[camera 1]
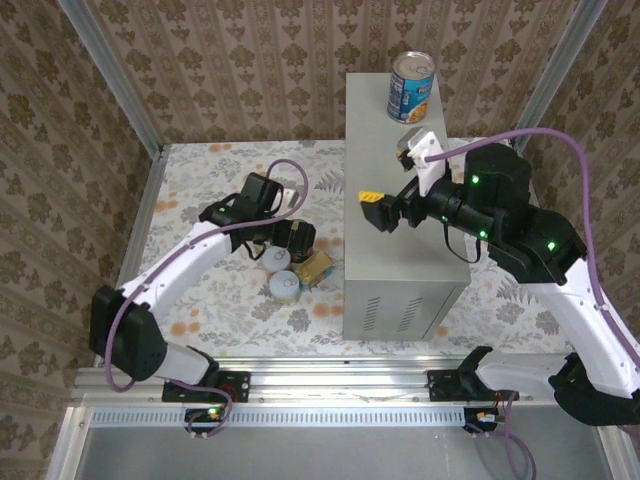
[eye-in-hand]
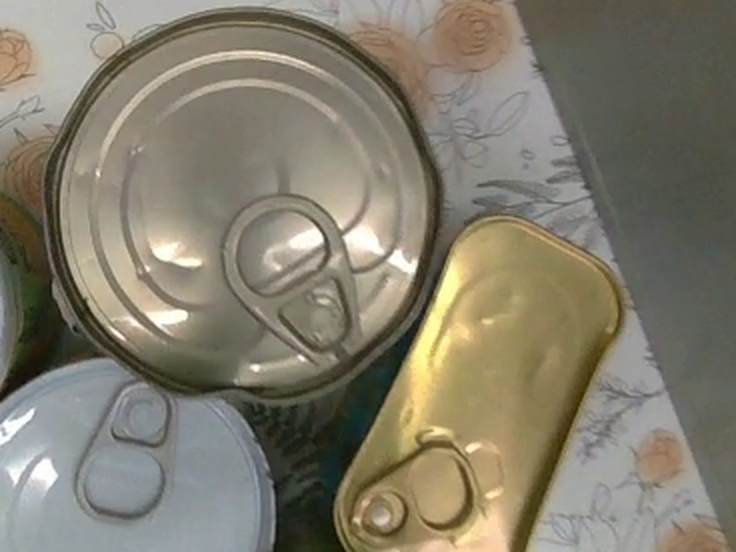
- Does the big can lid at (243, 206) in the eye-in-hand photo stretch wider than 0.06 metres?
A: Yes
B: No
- A
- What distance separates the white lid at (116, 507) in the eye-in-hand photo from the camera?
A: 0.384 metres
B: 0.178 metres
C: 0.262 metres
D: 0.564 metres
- B
